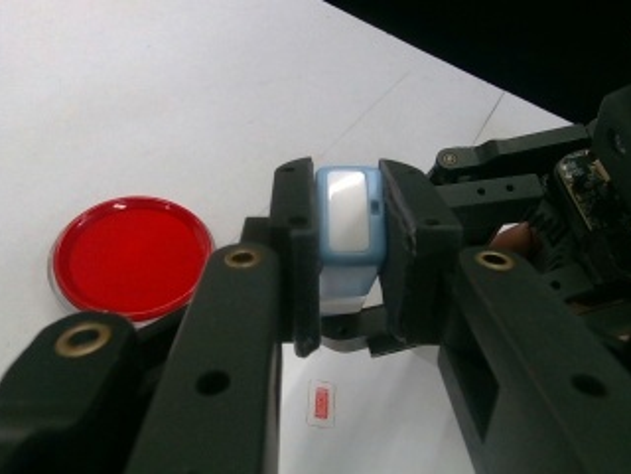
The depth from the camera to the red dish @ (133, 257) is 21.4 centimeters.
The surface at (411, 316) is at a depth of 9.2 centimeters.
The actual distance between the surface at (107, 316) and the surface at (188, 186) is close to 21.5 centimeters.
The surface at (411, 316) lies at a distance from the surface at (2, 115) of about 29.8 centimeters.
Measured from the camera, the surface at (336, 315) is 13.8 centimeters away.
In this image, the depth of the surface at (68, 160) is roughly 26.0 centimeters.
